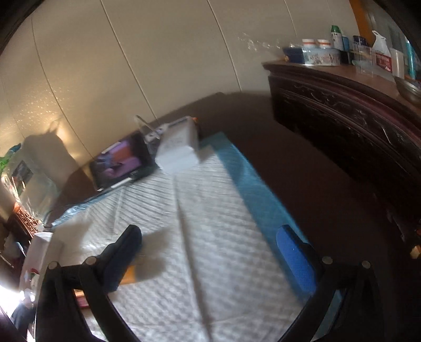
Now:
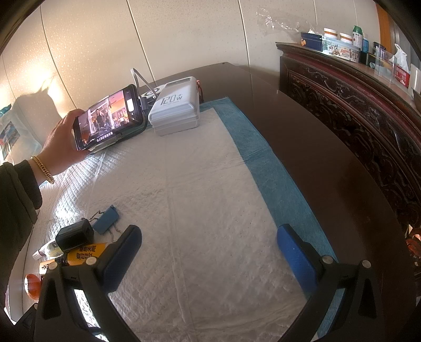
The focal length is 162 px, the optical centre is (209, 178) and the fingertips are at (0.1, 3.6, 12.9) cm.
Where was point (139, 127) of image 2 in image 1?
[148, 168]
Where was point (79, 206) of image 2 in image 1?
[104, 239]
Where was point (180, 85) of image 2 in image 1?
[179, 127]
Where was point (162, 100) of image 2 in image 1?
[165, 144]
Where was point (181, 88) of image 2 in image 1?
[180, 130]
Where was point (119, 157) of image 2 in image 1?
[135, 196]
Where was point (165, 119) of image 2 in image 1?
[170, 161]
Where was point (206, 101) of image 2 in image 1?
[204, 137]
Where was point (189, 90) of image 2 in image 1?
[188, 133]
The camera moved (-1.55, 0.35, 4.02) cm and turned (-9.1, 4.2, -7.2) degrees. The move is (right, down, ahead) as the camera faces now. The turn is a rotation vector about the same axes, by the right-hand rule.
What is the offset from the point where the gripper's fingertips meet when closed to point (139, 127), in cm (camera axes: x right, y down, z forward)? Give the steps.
Match in image 1: (148, 168)
Lens distortion: too large to triangulate
Estimated depth ≈ 23.3 cm
Right of the camera ≈ -11.2 cm
Down from the camera ≈ -8.2 cm
From the fingertips = (right, down, depth) - fingertips = (-11.2, -8.2, 23.3) - (0.1, 3.6, 12.9) = (-11.3, -11.8, 10.4) cm
If I closed now, would that point be between the fingertips? no
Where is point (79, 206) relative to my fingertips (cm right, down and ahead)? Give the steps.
Match in image 1: (104, 239)
Lens distortion: too large to triangulate
Estimated depth ≈ 17.1 cm
Right of the camera ≈ -18.3 cm
Down from the camera ≈ 4.0 cm
From the fingertips = (right, down, depth) - fingertips = (-18.3, 4.0, 17.1) - (0.1, 3.6, 12.9) = (-18.4, 0.4, 4.2) cm
If I closed now, would that point be between the fingertips? no
